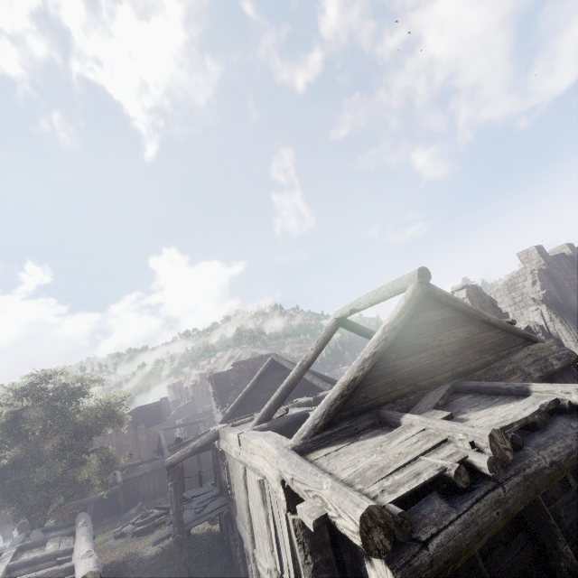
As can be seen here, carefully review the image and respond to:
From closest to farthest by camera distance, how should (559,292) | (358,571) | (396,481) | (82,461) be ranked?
(396,481)
(358,571)
(82,461)
(559,292)

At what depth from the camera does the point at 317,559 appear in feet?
14.0

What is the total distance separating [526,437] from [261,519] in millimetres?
6148

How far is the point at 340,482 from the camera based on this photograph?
3650mm

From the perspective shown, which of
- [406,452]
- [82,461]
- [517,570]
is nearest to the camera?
[406,452]

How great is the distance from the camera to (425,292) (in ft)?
24.0

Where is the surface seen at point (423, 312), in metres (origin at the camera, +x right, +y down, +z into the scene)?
(3.40, 0.61, 7.33)

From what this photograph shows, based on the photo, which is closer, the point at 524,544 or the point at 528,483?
the point at 528,483

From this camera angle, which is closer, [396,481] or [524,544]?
[396,481]

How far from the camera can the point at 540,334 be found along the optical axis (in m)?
15.9

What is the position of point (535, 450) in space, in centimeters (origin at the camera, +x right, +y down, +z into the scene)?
(348, 228, 408)

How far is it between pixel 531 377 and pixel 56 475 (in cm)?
1906

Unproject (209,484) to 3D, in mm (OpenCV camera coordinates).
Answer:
(-5008, 12252, 18109)

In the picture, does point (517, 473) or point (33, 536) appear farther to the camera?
point (33, 536)

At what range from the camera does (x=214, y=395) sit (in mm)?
29406

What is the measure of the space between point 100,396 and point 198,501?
419 inches

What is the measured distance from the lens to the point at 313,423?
17.9 ft

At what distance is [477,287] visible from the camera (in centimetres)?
1371

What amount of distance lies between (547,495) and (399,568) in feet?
19.4

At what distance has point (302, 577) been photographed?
4.38 metres

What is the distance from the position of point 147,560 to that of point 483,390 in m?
19.7

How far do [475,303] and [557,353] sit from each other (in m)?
4.53

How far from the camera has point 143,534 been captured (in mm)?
20109
